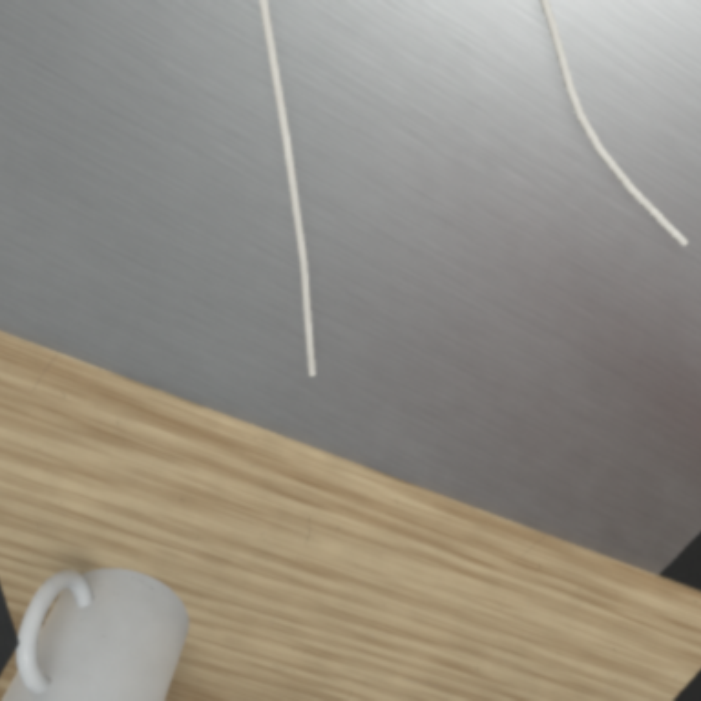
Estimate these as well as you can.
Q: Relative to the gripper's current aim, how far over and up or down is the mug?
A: Needs 18.3 cm left and 27.2 cm down to point at the mug.
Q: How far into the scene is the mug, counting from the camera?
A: The depth is 45.5 cm.
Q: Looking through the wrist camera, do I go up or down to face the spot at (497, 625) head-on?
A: Needs to go down.
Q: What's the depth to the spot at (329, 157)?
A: Estimated at 38.2 cm.
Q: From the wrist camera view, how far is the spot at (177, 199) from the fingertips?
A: About 31.8 cm.
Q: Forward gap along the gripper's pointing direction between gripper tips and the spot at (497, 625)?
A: Still 29.6 cm.
